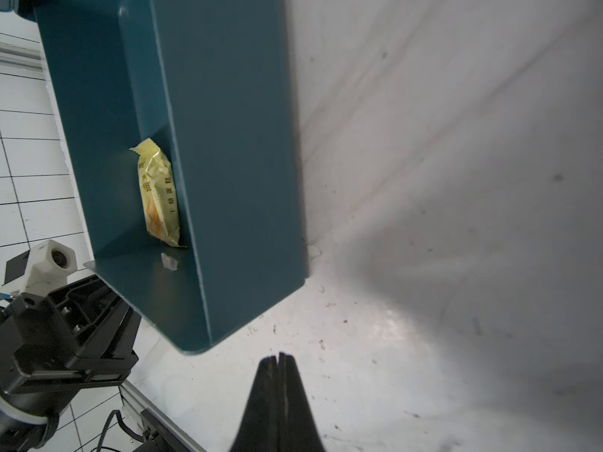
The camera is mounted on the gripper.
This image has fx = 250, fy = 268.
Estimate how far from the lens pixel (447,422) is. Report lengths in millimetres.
Roughly 102 mm.

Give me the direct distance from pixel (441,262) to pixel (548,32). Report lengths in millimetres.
The distance is about 63 mm.

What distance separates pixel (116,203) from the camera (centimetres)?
I'd estimate 19.5 cm.

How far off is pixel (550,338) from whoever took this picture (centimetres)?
I'd estimate 8.0 cm.

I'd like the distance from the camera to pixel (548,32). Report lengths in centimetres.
Depth: 6.9 cm.

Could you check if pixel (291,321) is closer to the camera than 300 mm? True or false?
True

